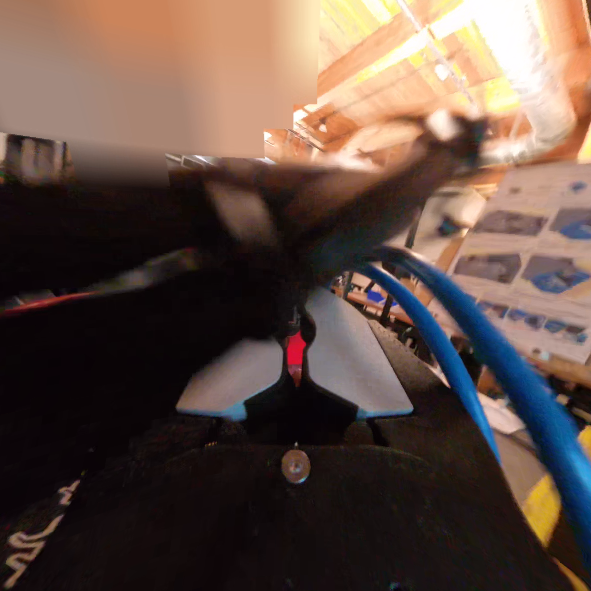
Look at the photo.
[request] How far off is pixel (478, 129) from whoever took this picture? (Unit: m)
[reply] 0.085
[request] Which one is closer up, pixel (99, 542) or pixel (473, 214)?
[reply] pixel (99, 542)
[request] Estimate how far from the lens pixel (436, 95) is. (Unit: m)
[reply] 3.233
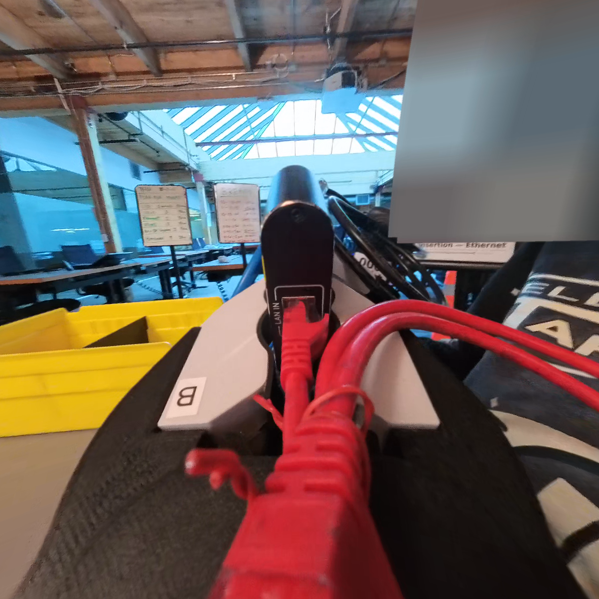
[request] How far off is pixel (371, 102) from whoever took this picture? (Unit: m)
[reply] 4.876
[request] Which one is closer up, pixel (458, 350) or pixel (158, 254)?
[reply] pixel (458, 350)
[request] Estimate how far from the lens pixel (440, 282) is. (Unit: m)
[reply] 0.919
